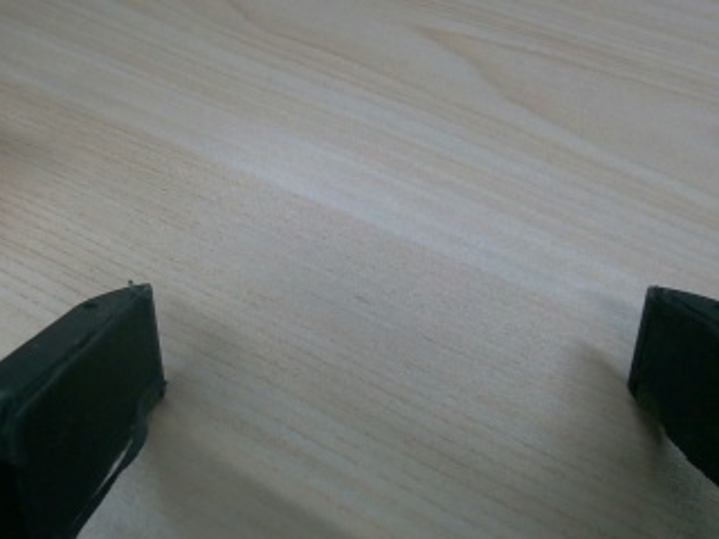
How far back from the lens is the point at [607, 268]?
Roughly 111 millimetres
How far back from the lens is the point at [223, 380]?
Roughly 98 millimetres
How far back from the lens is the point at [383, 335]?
Roughly 103 millimetres
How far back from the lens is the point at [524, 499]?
Roughly 89 millimetres
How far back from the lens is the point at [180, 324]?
Roughly 103 millimetres
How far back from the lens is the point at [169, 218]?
Roughly 115 millimetres
